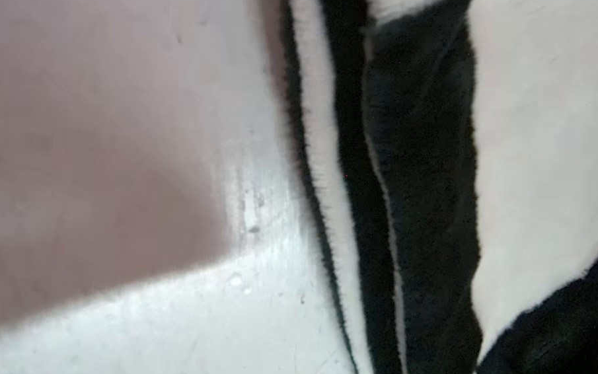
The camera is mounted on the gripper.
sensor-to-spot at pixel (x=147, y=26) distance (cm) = 8.5
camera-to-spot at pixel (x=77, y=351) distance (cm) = 10.6
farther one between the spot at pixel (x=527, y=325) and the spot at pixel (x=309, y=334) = spot at pixel (x=527, y=325)
